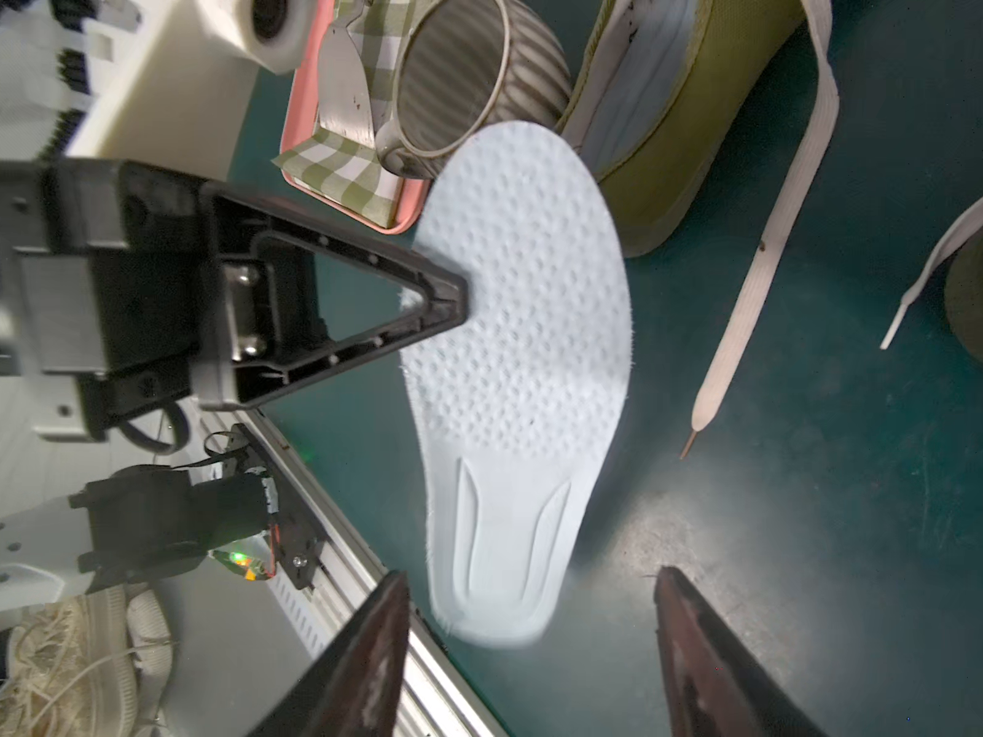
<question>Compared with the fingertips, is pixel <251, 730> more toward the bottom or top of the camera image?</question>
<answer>bottom</answer>
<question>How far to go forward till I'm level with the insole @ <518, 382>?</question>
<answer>2.9 in</answer>
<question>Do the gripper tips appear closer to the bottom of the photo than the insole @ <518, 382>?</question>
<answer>yes</answer>
